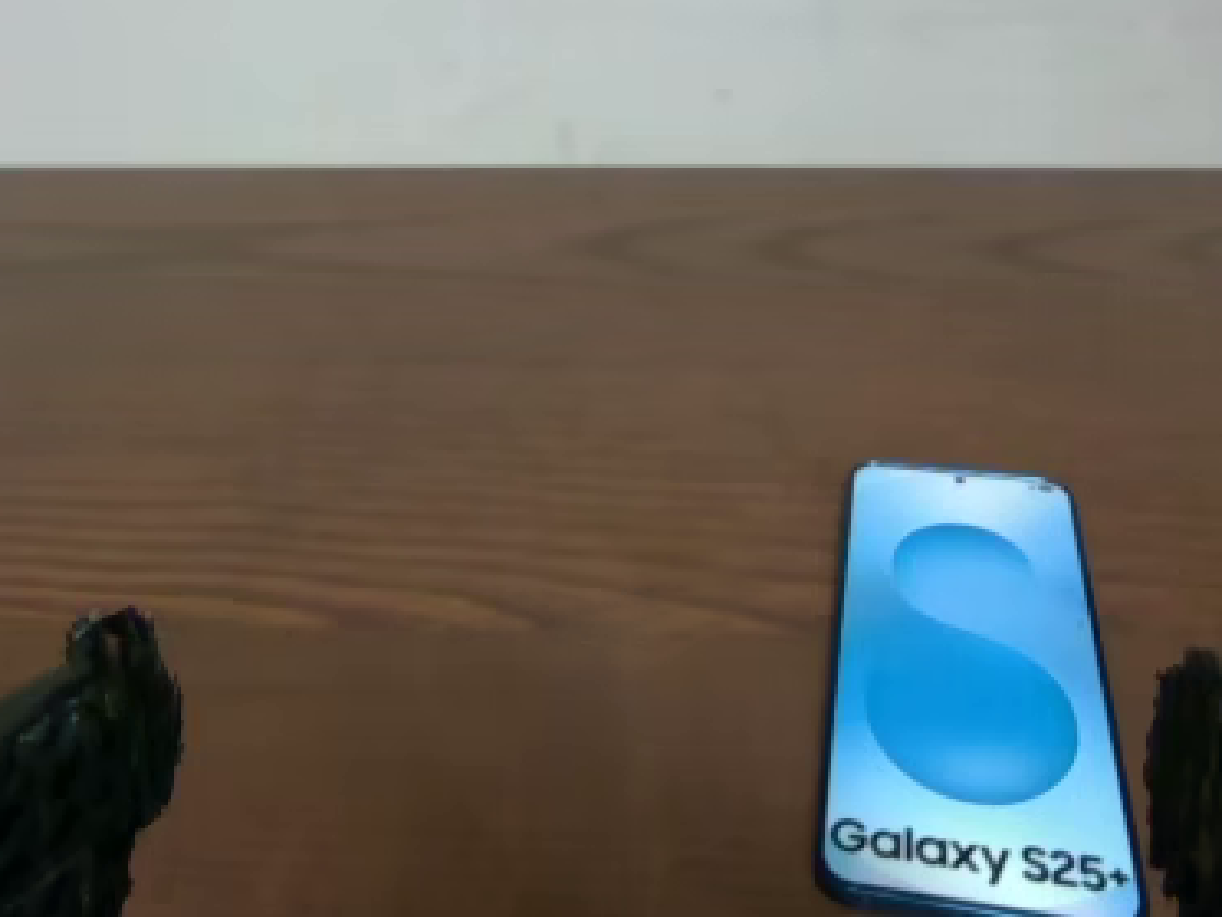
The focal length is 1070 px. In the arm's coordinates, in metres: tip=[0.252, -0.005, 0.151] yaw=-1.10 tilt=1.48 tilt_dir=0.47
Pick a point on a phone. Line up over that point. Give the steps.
Phone: at (977, 829)
Spot straight below the gripper: below the image
Gap right in the image ≈ 0.076 m
Gap up in the image ≈ 0.092 m
Image right, in the arm's axes = (cos(yaw), sin(yaw)) = (cos(-1.10), sin(-1.10)) = (0.454, -0.891)
Image up, in the arm's axes = (-sin(yaw), cos(yaw)) = (0.891, 0.454)
Move = gap right · image right + gap up · image up = 0.076 · (0.454, -0.891) + 0.092 · (0.891, 0.454) = (0.116, -0.026) m
Target = tip + move = (0.252, -0.005) + (0.116, -0.026) = (0.368, -0.031) m
Length of the move = √(0.116² + (-0.026)²) = 0.119 m
Lined up already (within 0.02 m)? 0.119 ≥ 0.02, so no
